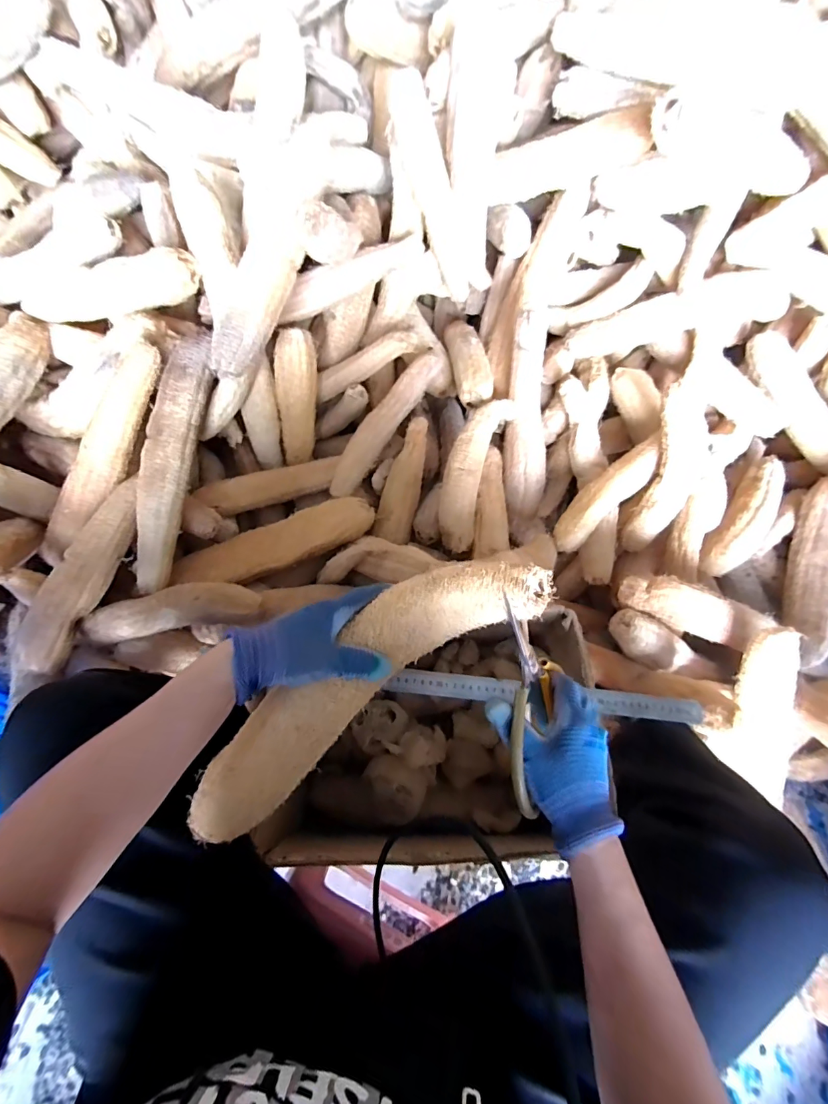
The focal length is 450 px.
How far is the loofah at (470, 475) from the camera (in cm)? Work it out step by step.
Edges: (494, 399), (446, 548)
True size ≈ 27.8 cm
Size in the image = sqrt((494 - 446)^2 + (548 - 399)^2) = 157 px
Distance from the camera = focal length * true size / size in the image = 450 * 27.8 / 157 = 79.7 cm
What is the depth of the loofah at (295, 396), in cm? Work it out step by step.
Edges: (291, 327), (303, 463)
True size ≈ 25.9 cm
Size in the image = sqrt((303 - 291)^2 + (463 - 327)^2) = 137 px
Distance from the camera = focal length * true size / size in the image = 450 * 25.9 / 137 = 85.1 cm
